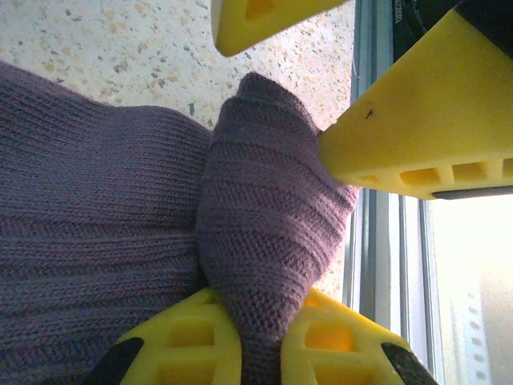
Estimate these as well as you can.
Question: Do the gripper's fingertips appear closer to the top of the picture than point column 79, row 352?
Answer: Yes.

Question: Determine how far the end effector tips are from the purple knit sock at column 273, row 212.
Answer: That's about 3.5 centimeters.

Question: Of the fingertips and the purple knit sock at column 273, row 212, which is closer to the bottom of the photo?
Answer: The fingertips are nearer the bottom of the photo than the purple knit sock at column 273, row 212.

